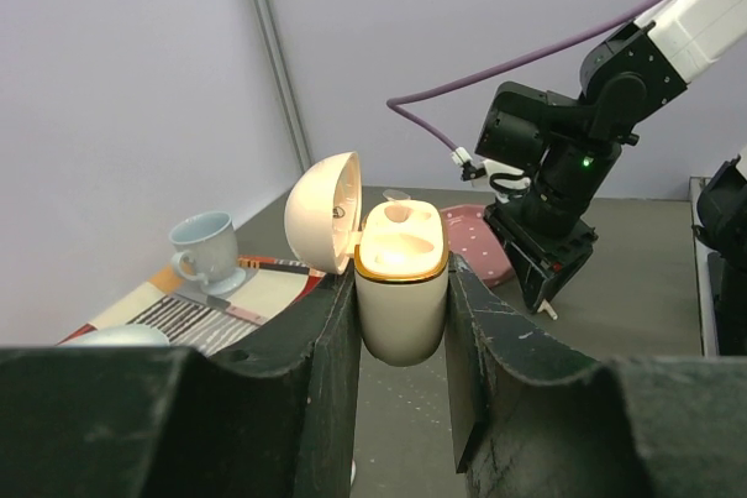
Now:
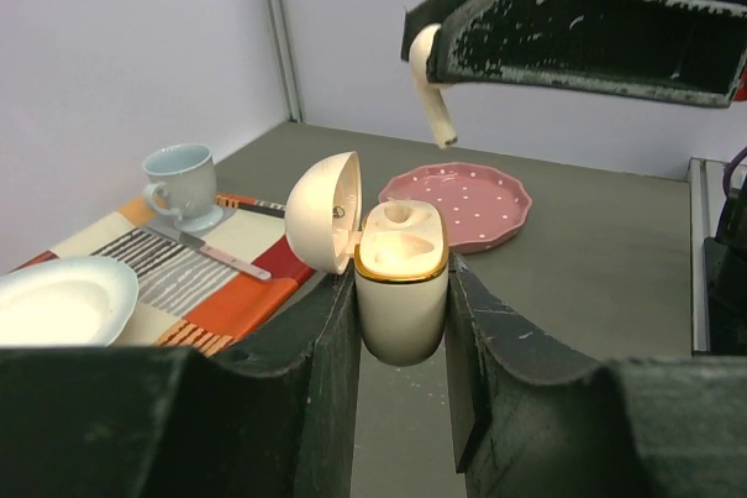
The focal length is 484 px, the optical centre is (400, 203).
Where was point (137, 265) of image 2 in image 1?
[169, 330]
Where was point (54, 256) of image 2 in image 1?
[93, 328]
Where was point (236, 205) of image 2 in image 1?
[257, 266]
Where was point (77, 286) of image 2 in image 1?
hidden
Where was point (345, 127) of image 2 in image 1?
hidden
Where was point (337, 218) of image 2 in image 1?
moved
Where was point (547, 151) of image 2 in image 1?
hidden
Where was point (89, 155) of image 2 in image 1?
[121, 231]
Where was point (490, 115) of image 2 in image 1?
hidden
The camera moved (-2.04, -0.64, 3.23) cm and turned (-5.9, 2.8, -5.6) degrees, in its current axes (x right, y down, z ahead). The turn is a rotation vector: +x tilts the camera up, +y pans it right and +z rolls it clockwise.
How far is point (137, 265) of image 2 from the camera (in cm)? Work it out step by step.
In image 1: (169, 330)
Lens distortion: small
With the camera's turn undone = (169, 330) rotated by (5.9, -2.8, 5.6) degrees = (135, 256)
Shift in y = 256 - 265 = -9 px, too small to triangulate
Depth by eye ≈ 57.9 cm
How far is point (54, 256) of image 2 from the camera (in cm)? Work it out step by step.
In image 1: (93, 328)
Lens distortion: small
With the camera's turn undone = (93, 328) rotated by (5.9, -2.8, 5.6) degrees = (56, 247)
Shift in y = 247 - 256 = -9 px, too small to triangulate
Depth by eye ≈ 58.2 cm
